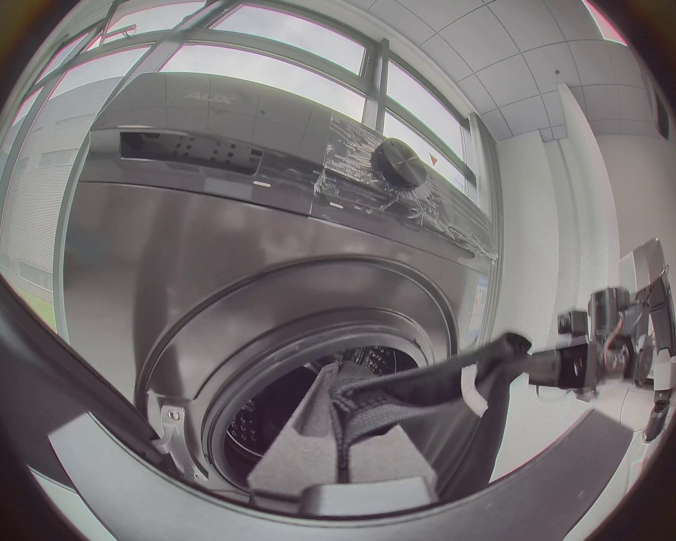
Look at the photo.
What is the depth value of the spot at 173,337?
Close to 4.1 inches.
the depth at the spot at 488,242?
I'd estimate 10.8 inches.
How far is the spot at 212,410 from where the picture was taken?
Around 4.5 inches.
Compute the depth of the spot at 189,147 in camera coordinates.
It's 3.6 inches away.
